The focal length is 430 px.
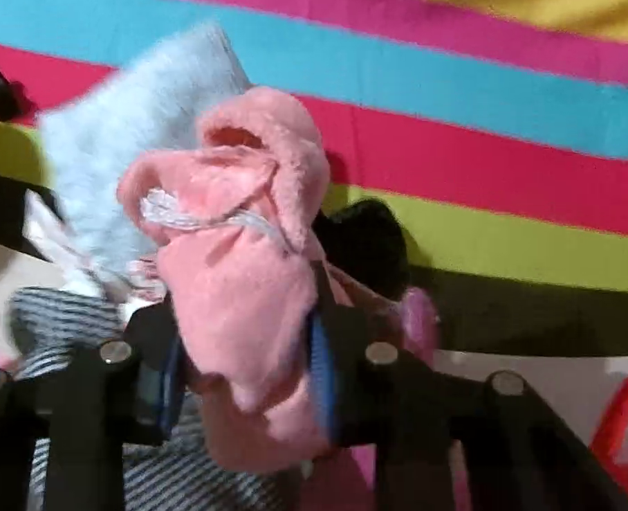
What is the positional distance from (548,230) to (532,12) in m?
0.172

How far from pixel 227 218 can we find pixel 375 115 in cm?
20.3

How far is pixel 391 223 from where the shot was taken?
0.622 feet

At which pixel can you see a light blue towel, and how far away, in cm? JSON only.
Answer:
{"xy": [135, 138], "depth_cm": 14.1}

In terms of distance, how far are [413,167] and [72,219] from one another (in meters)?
0.188

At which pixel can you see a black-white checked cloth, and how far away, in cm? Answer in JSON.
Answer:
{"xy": [176, 491], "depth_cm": 12.0}

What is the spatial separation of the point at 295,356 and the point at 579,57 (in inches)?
13.09

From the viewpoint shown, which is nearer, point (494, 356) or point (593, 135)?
point (494, 356)

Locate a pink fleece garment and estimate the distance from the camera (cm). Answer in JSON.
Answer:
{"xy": [238, 228], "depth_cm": 8.3}

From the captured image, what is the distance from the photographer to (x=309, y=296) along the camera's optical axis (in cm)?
8.6

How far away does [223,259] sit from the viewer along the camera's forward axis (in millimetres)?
81

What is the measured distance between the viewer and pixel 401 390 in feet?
0.238

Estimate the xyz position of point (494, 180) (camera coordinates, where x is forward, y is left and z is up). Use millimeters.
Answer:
(248, -114, 41)

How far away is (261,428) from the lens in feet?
0.267

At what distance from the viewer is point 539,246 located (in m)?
0.232

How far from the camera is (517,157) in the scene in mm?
258

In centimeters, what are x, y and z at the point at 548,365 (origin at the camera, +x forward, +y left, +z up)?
(20.3, -12.8, -6.6)

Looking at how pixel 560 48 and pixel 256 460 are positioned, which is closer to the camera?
pixel 256 460

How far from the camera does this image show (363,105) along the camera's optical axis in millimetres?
264
